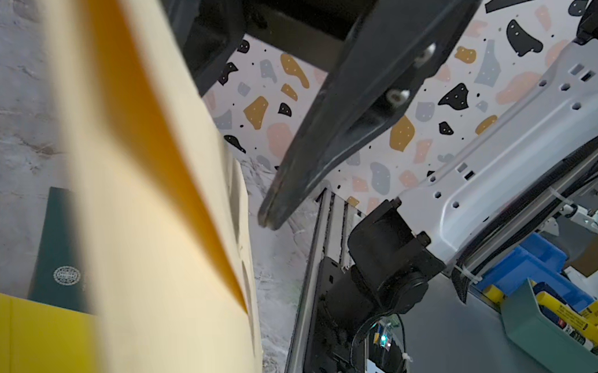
> quick q: point (561, 42) farther from cam than point (275, 273)? Format: JSON
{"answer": true}
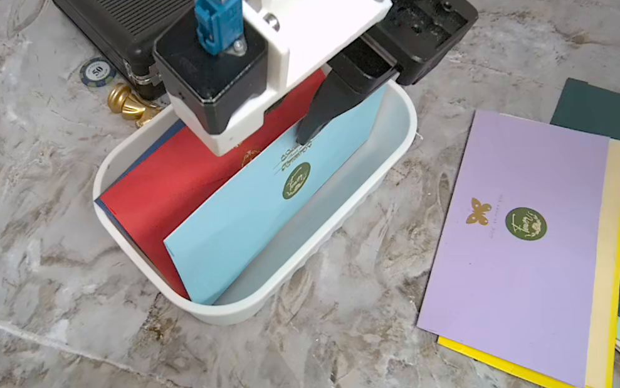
> quick q: point (11, 19) farther from cam than point (399, 203)? Format: JSON
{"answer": true}
